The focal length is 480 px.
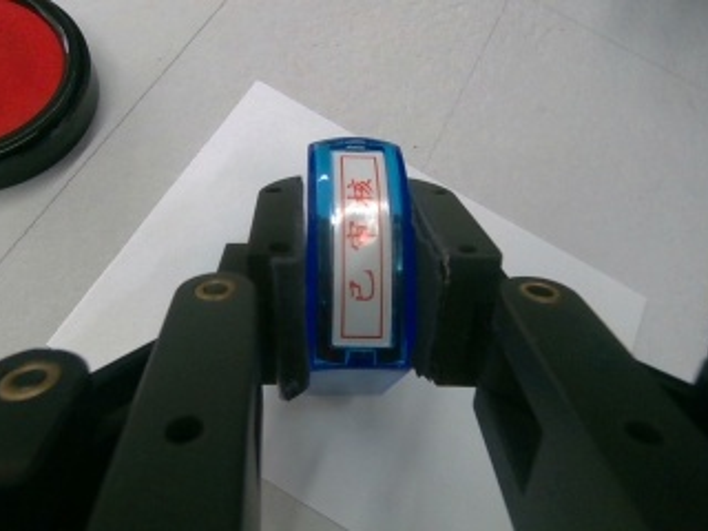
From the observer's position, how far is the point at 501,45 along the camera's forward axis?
0.19 m

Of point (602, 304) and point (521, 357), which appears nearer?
point (521, 357)

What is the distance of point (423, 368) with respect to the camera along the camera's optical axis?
9.7cm

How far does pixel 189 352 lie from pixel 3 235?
9.7 cm

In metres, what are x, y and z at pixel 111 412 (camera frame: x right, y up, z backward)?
(-0.035, -0.021, -0.066)

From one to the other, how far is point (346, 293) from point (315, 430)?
1.81 inches

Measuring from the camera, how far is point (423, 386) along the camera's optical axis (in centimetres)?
13.4

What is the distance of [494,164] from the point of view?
0.17 m

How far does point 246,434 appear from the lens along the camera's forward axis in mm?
52

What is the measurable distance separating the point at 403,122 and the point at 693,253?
109 mm

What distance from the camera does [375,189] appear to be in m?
0.10

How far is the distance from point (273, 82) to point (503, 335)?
0.395 feet

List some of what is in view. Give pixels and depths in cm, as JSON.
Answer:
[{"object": "white sheet", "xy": [470, 441], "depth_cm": 13.2}]

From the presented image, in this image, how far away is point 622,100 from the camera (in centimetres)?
19.3

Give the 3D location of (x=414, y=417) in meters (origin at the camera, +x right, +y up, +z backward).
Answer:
(0.016, -0.041, -0.131)

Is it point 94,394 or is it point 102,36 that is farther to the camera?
point 102,36

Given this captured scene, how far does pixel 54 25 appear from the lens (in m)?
0.14

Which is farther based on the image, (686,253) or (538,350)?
(686,253)
